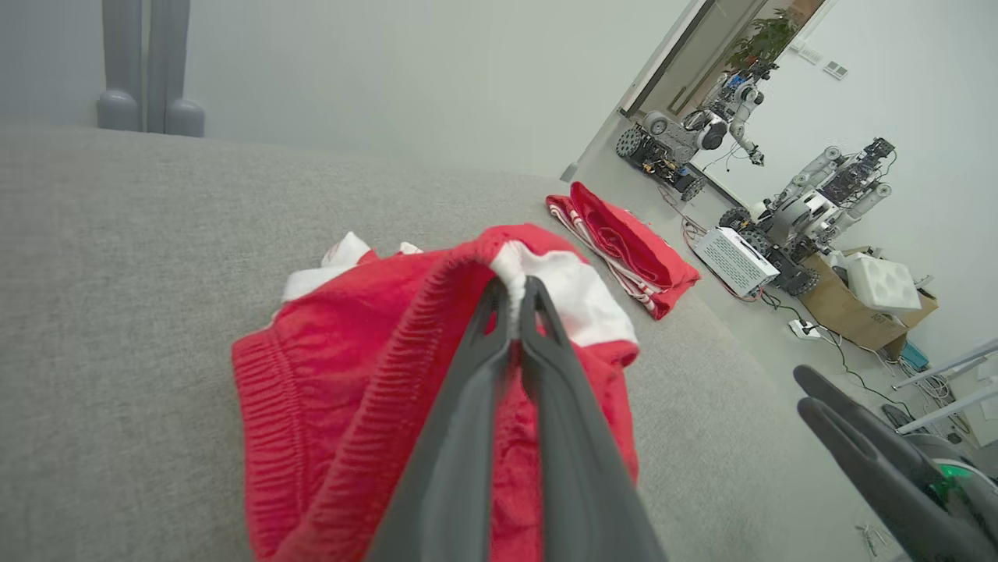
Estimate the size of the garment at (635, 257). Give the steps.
Physical span ≈ 17.9 cm
Endpoints: (569, 196), (679, 297)
Apparent span = √((679 − 569)² + (297 − 196)²) = 149 px
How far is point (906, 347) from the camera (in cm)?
211.5
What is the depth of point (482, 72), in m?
0.73
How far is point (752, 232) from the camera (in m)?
2.29
